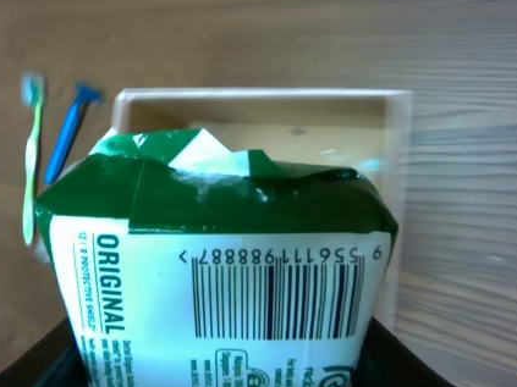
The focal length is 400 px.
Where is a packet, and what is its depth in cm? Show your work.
Pixel: (218, 247)
Edge pixels: (51, 259), (389, 259)
Size in the image = 389 - 51 = 338 px
Physical size ~ 5.1 cm
Distance from the camera = focal length * physical size / size in the image = 400 * 5.1 / 338 = 6.0 cm
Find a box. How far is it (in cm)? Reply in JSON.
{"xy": [340, 127], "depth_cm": 31.5}
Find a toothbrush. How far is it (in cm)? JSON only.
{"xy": [33, 83], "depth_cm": 47.1}
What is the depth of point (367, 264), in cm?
5.8
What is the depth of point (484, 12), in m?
0.283
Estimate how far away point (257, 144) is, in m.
0.343
